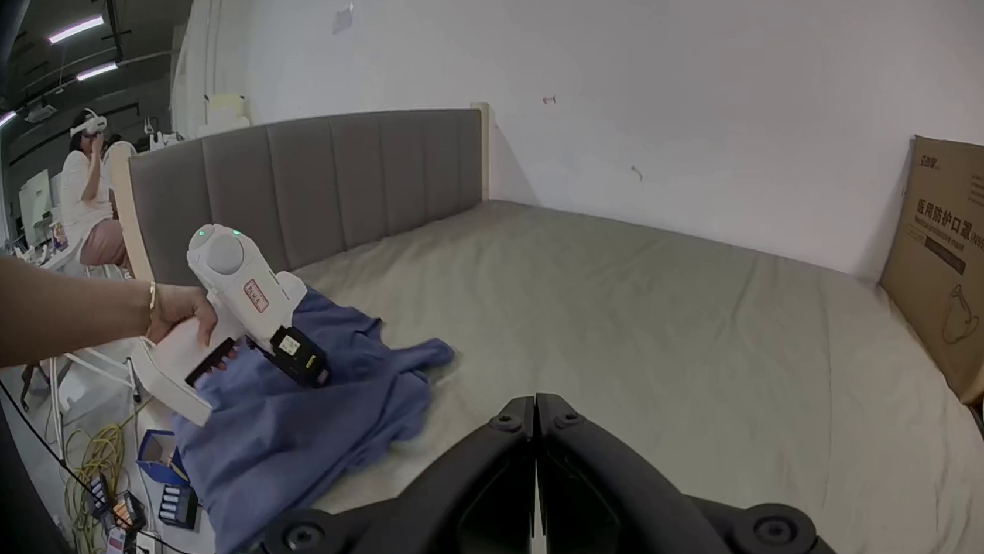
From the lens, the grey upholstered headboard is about 662mm away.
